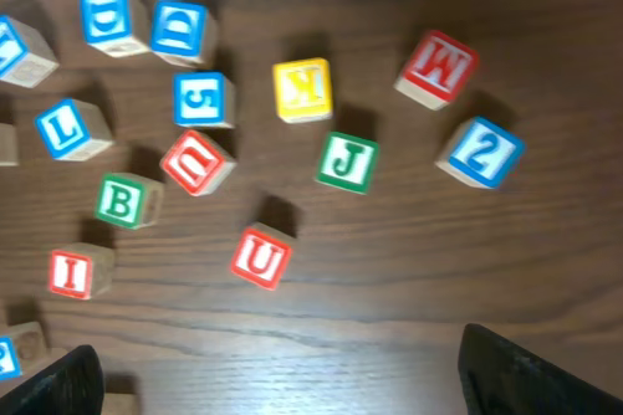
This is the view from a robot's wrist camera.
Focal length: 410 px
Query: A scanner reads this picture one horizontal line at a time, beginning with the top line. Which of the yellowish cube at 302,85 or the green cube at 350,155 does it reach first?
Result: the yellowish cube
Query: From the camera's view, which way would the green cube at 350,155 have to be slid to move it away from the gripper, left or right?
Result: right
